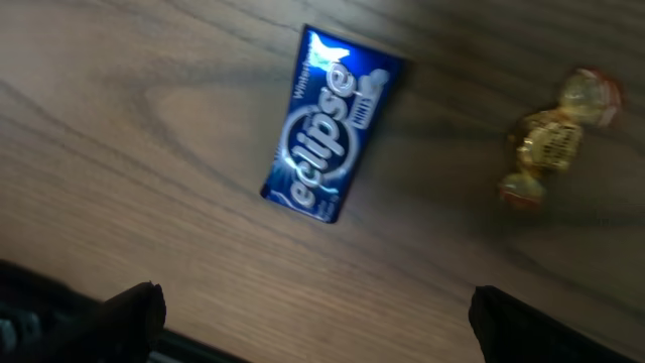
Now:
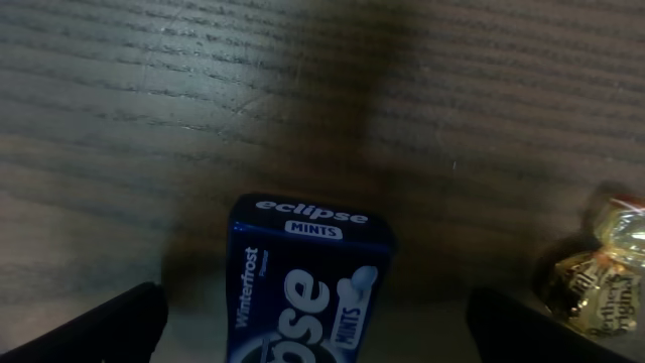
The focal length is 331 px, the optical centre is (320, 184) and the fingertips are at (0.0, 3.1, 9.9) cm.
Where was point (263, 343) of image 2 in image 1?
[307, 111]
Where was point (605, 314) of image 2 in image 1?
[544, 151]
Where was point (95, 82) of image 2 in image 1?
out of view
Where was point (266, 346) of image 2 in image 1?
[309, 114]
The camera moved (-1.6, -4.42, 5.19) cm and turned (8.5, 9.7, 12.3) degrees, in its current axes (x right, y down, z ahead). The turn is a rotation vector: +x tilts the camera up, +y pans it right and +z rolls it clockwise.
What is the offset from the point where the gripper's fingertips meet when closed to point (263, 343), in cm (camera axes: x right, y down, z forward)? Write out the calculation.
Match in image 1: (307, 111)
Lens distortion: small
Without the rotation = (307, 111) rotated by (-8.5, -9.7, -12.3) degrees = (241, 170)
Disparity in y = 170 − 343 = -173 px
Pixels from centre = 170 − 184 = -14 px
Depth = (focal length × move down − pixels from centre × move ahead) / disparity = (331 × (-4.42) − (-14) × 5.19) / (-173) = (-1463.02 − (-72.66)) / (-173) = -1390.36 / (-173) = 8.0 cm
Right of the camera = (x − centre x) × depth / focal length = (263 − 320) × 8.0 / 331 = -1.4 cm
Down from the camera = (y − centre y) × depth / focal length = (343 − 184) × 8.0 / 331 = 3.8 cm
Offset = (right, down, depth) − fingertips = (-1.4, 3.8, 8.0) − (0.0, 3.1, 9.9) = (-1.4, 0.7, -1.9) cm
Would the fingertips close on that exact spot? yes
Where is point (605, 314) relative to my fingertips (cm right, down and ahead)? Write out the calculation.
Match in image 1: (544, 151)
Lens distortion: small
Without the rotation = (544, 151) rotated by (-8.5, -9.7, -12.3) degrees = (463, 164)
Disparity in y = 164 − 314 = -150 px
Pixels from centre = 164 − 184 = -20 px
Depth = (focal length × move down − pixels from centre × move ahead) / disparity = (331 × (-4.42) − (-20) × 5.19) / (-150) = (-1463.02 − (-103.8)) / (-150) = -1359.22 / (-150) = 9.1 cm
Right of the camera = (x − centre x) × depth / focal length = (605 − 320) × 9.1 / 331 = 7.8 cm
Down from the camera = (y − centre y) × depth / focal length = (314 − 184) × 9.1 / 331 = 3.6 cm
Offset = (right, down, depth) − fingertips = (7.8, 3.6, 9.1) − (0.0, 3.1, 9.9) = (7.8, 0.5, -0.8) cm
Would the fingertips close on that exact spot? no
